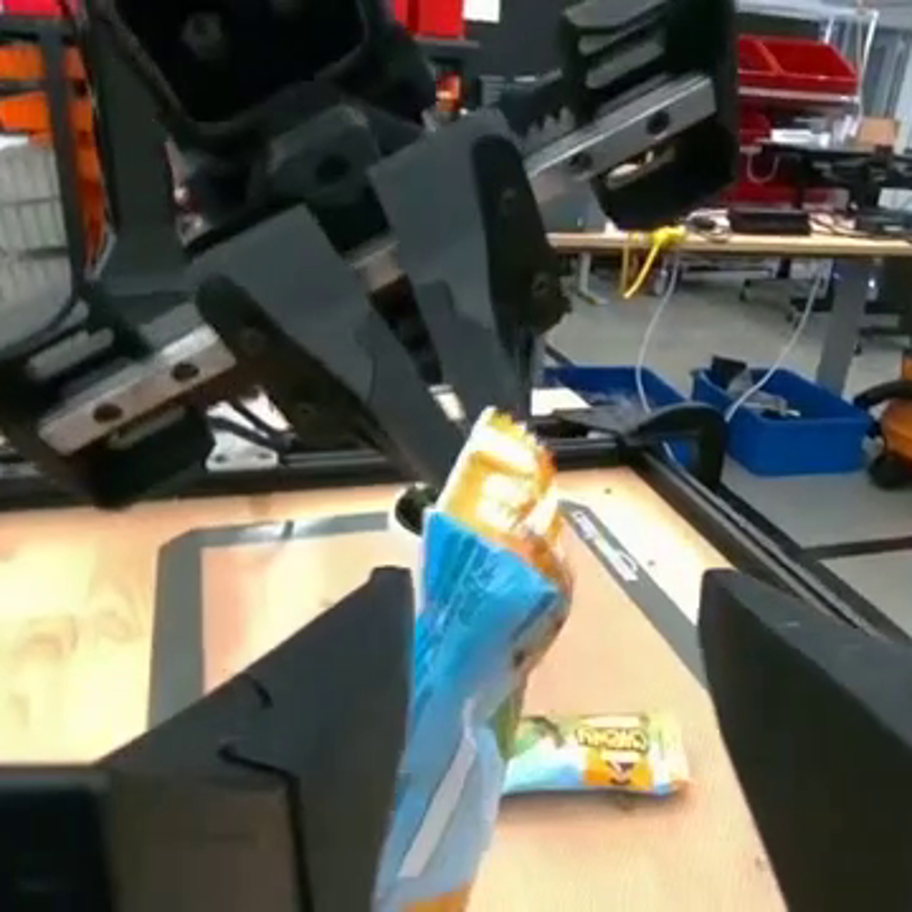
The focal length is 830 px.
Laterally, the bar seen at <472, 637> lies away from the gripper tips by 1.2 centimeters to the left.
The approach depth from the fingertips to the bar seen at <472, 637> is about 0.9 centimeters.
